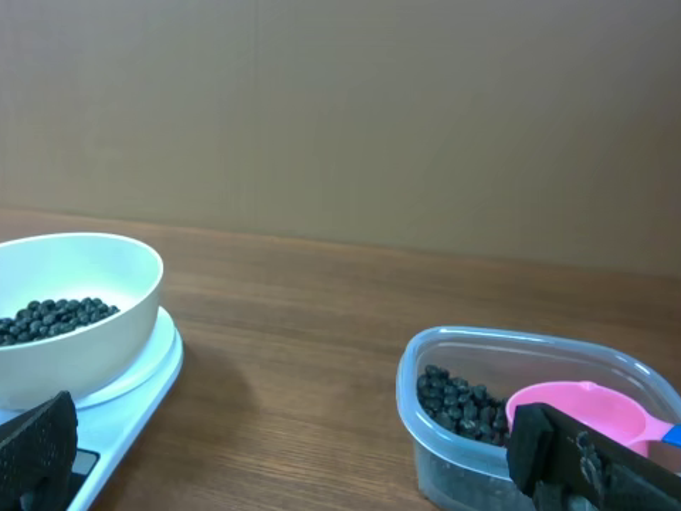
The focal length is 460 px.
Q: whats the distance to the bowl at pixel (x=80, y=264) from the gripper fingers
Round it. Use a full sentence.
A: The gap between the jaw tips and the bowl at pixel (x=80, y=264) is about 0.36 m.
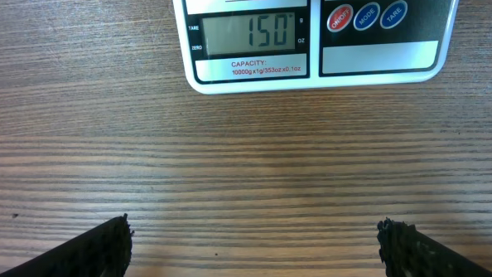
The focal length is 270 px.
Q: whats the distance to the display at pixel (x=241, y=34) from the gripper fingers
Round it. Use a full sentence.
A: The gap between the jaw tips and the display at pixel (x=241, y=34) is about 0.11 m.
